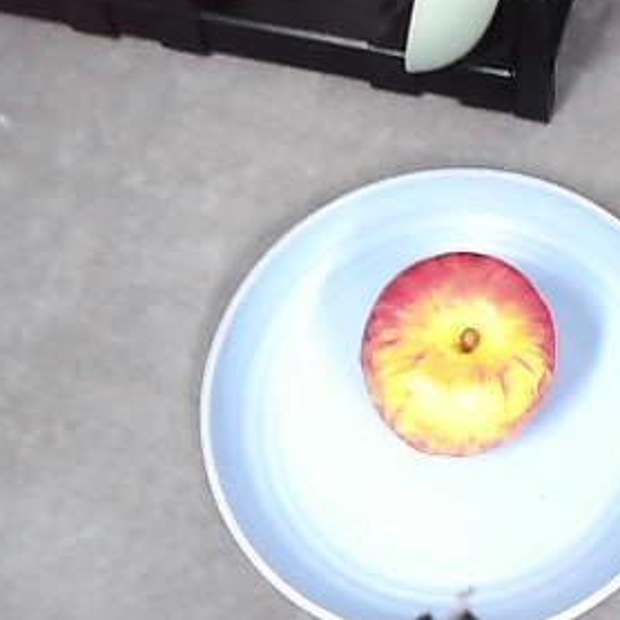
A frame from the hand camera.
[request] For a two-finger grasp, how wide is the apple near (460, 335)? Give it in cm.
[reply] 7.2 cm
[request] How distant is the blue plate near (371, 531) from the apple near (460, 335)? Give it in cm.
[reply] 9.6 cm
